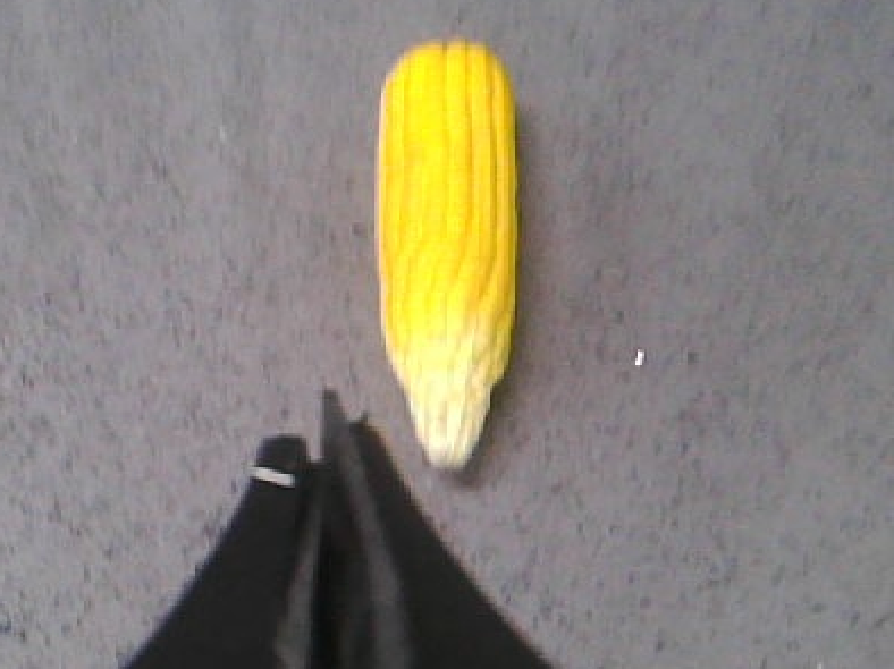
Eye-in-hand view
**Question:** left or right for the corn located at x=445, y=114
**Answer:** Pretty sure it's right.

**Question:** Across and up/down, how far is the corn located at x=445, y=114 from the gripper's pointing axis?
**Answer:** Move 0.045 m to the right and 0.038 m down.

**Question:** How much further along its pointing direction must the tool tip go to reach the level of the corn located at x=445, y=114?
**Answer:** Around 0.293 m to go.

